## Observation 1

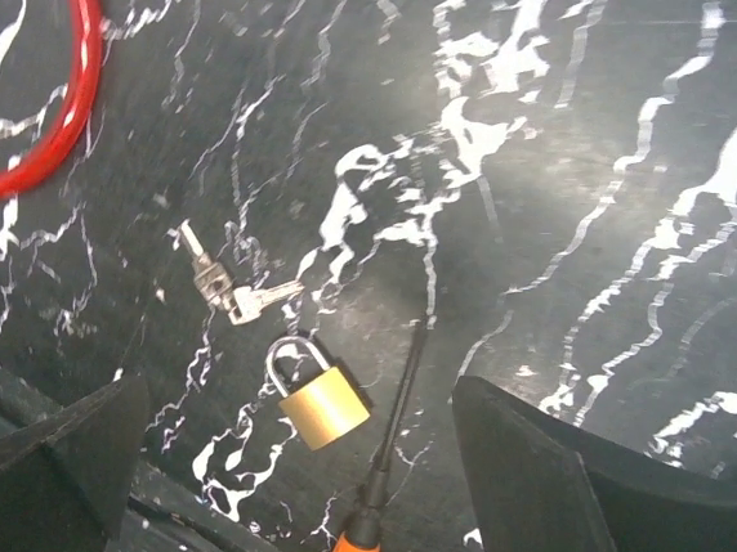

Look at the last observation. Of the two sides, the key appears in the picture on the left.
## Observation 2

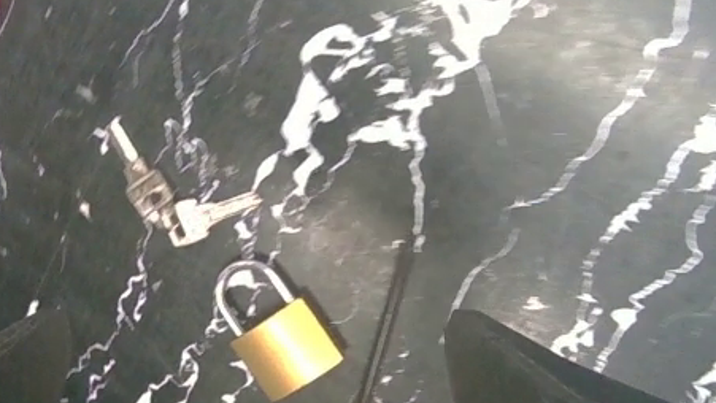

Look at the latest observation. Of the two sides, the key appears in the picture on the left.
